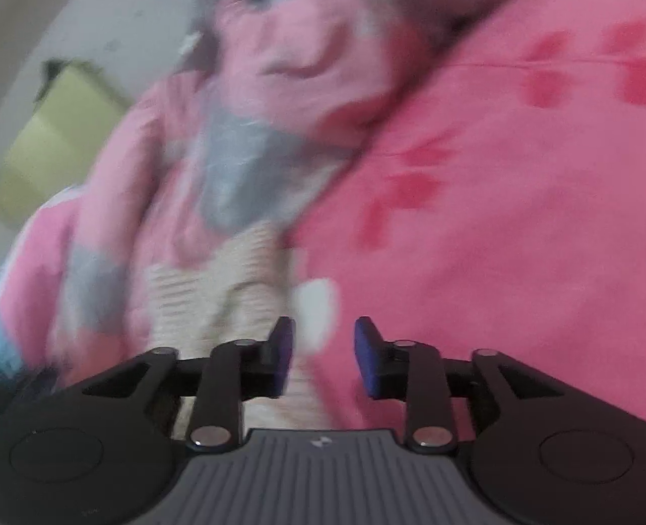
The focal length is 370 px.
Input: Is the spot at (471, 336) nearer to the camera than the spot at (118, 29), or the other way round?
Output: spot at (471, 336)
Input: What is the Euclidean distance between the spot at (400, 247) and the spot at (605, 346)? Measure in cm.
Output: 15.2
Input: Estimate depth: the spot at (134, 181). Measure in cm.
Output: 60.2
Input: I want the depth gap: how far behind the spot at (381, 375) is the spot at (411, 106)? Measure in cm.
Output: 28.0
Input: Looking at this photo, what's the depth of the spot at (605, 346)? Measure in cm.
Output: 9.3
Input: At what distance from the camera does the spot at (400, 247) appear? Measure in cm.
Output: 23.4
